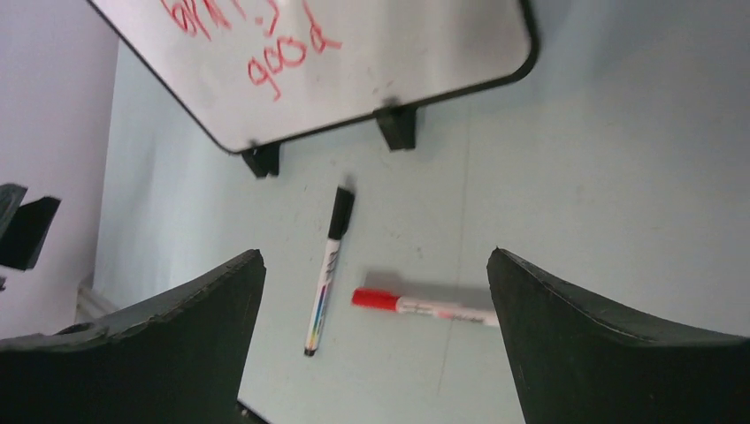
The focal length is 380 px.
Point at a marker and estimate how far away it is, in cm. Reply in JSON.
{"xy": [345, 196], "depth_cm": 29.3}
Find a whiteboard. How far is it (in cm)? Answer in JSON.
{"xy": [279, 70], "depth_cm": 26.5}
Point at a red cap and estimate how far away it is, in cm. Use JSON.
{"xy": [368, 298], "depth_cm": 27.5}
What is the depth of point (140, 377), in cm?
7.2
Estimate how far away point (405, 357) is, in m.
0.26
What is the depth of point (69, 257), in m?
0.68
